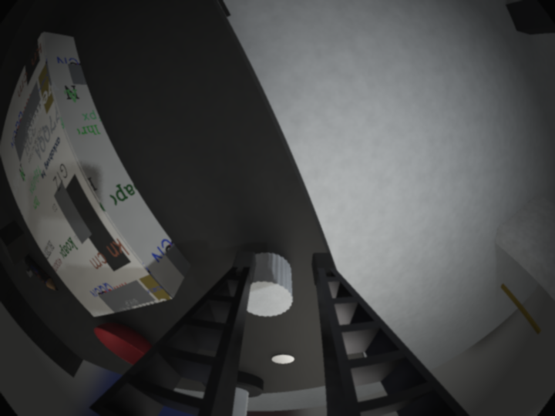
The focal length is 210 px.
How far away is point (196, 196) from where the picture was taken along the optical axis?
0.11 metres

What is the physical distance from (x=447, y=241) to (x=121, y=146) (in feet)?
5.05

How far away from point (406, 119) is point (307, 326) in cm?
96.5

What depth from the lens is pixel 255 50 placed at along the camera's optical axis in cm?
66.7

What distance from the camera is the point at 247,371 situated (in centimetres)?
21.0

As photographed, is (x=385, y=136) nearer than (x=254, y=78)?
No

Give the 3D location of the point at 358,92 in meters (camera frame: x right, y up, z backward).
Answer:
(0.337, 0.482, -0.728)

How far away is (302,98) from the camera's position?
0.75 meters

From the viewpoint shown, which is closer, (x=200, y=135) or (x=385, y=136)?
(x=200, y=135)

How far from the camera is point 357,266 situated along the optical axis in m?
1.08

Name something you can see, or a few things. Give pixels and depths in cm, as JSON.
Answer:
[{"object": "cap", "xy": [270, 286], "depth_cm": 10.5}, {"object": "coin", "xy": [283, 358], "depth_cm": 18.5}, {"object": "bowl", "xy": [120, 345], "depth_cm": 19.2}, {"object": "book", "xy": [82, 189], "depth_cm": 7.7}]

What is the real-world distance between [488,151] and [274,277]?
1512mm

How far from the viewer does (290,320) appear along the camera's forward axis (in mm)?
156

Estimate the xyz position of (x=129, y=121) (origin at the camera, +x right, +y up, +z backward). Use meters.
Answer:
(-0.089, 0.052, -0.094)

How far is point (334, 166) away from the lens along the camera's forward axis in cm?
86.3

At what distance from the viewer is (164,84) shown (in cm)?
8.6

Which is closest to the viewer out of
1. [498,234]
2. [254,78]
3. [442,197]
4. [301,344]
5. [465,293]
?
[254,78]

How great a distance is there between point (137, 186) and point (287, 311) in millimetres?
143
